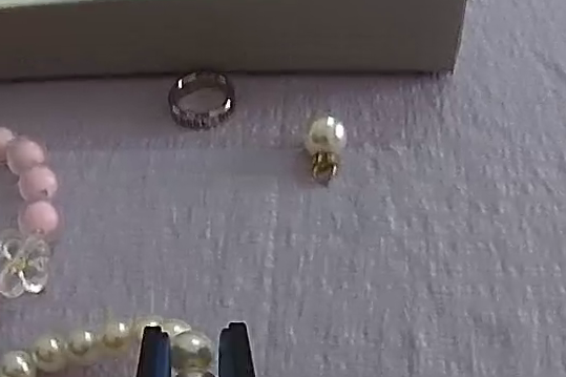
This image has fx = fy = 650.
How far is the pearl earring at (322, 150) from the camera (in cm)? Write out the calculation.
True span ≈ 2.0 cm
Edges: (316, 181), (331, 115)
Span in the image = √((331 − 316)² + (181 − 115)²) = 68 px
Depth = focal length × true span / span in the image = 650 × 2.0 / 68 = 19.1 cm
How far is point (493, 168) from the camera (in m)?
0.181
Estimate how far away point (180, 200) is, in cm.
18.9
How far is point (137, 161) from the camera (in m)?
0.201
